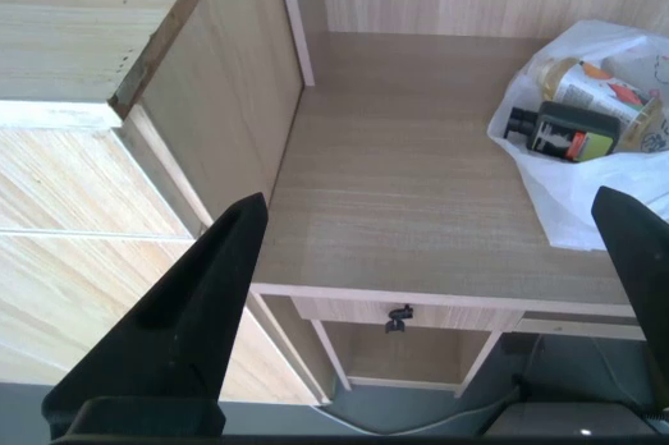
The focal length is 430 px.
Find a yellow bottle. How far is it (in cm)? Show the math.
Pixel: (581, 86)
Edges: (534, 70), (645, 128)
Size in pixels = √((645 - 534)² + (128 - 70)²) = 125 px
Real size ≈ 15.6 cm
Distance = focal length × real size / size in pixels = 430 × 15.6 / 125 = 53.7 cm
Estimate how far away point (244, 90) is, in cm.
41.5
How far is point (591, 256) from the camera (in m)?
0.462
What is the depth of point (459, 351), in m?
0.948
